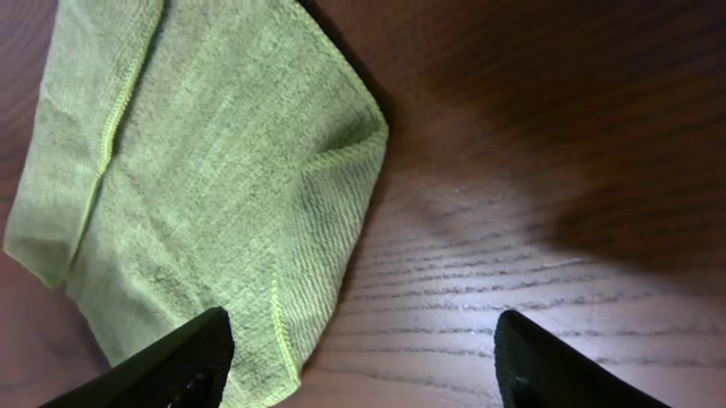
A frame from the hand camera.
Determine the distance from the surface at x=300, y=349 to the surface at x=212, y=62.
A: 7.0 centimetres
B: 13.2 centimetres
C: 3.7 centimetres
B
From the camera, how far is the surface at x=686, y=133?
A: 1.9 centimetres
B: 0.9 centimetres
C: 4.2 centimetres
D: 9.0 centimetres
D
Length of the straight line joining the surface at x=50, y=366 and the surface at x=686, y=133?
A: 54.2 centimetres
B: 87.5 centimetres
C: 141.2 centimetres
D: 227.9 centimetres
A
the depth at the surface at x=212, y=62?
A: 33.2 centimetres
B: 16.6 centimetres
B
